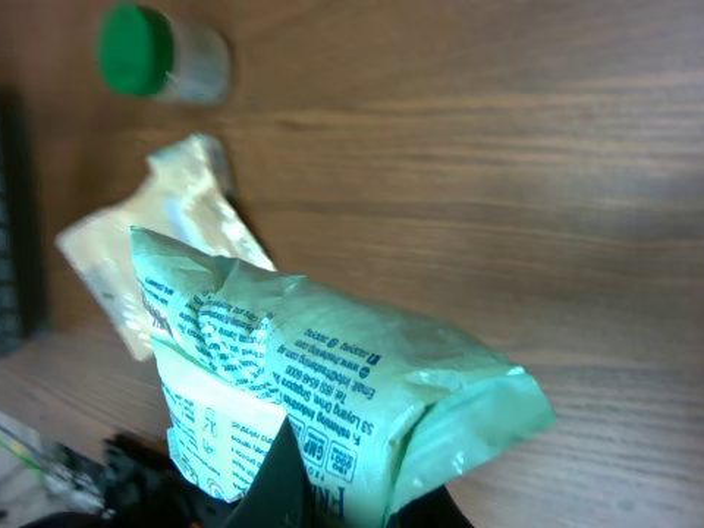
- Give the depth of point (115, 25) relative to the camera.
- In this image, the depth of point (115, 25) is roughly 35.5cm.
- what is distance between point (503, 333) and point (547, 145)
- distance from point (503, 333) to point (547, 145) is roughly 12.4cm
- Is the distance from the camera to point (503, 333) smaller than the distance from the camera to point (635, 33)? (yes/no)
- no
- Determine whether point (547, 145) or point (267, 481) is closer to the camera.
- In the comparison between point (547, 145) and point (267, 481), the closer to the camera is point (267, 481).
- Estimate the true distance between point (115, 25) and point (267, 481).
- As the crow flies, point (115, 25) to point (267, 481) is 39.3cm.
